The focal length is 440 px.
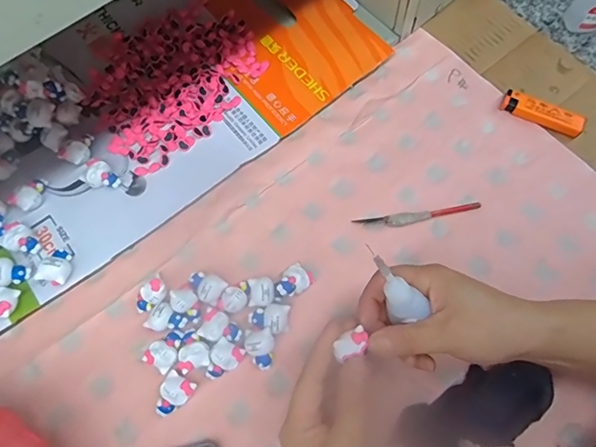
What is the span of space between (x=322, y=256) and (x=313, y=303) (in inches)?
1.80

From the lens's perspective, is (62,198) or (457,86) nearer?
(62,198)

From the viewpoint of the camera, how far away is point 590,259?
402mm

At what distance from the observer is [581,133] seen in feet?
1.462

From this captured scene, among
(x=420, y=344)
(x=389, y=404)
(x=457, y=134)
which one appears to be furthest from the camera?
(x=457, y=134)

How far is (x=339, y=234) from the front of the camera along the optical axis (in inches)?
16.56

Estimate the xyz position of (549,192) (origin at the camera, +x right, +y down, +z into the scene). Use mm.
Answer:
(246, -30, 432)

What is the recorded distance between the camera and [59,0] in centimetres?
21.6

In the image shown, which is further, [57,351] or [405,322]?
[57,351]

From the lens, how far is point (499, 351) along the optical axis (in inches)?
11.28

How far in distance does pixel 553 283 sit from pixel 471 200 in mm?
103

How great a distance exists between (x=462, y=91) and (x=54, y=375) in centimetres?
48.0

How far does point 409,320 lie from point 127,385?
24.2 centimetres

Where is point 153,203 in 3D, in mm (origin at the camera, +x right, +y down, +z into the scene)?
(-138, -19, 423)

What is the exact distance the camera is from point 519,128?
0.457 metres

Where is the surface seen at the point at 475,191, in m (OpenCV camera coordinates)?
(0.174, -0.032, 0.433)

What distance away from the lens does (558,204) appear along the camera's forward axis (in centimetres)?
42.6

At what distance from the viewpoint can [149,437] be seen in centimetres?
36.2

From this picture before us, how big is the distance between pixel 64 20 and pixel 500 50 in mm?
448

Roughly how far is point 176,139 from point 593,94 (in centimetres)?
43.8

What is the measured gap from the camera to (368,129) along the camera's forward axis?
460 millimetres

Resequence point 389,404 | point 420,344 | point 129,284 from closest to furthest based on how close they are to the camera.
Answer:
point 420,344, point 389,404, point 129,284
